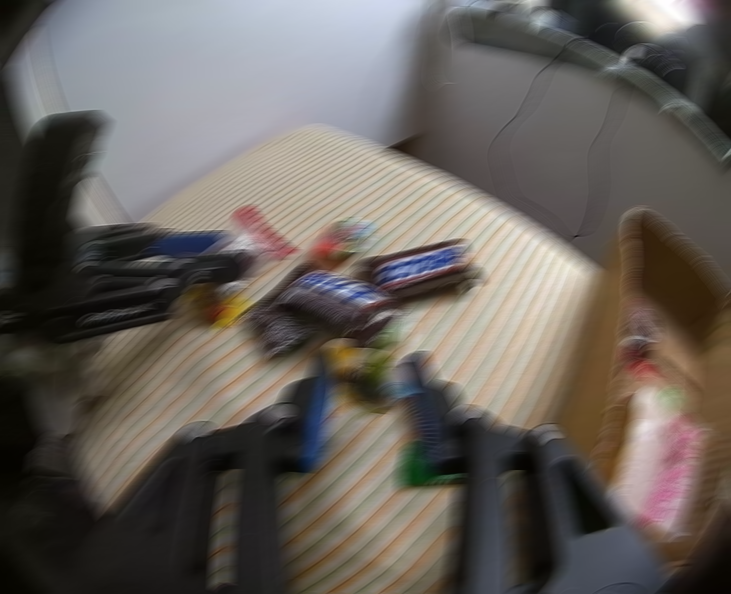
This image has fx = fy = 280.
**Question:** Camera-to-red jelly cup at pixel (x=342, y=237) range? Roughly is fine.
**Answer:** 0.20 meters

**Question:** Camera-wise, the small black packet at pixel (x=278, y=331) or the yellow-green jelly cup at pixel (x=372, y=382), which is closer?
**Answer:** the yellow-green jelly cup

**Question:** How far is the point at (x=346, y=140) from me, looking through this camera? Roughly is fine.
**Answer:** 0.31 meters

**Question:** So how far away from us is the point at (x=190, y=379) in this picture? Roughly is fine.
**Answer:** 0.15 meters

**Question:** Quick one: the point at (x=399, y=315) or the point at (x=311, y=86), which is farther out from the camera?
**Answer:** the point at (x=311, y=86)

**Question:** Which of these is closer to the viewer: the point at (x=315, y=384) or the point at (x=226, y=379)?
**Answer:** the point at (x=315, y=384)

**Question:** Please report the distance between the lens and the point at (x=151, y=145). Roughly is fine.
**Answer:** 0.23 meters

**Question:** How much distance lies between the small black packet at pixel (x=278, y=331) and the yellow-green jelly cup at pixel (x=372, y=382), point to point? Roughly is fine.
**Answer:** 0.09 meters

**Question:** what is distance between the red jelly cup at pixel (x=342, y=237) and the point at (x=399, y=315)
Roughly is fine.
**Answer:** 0.07 meters

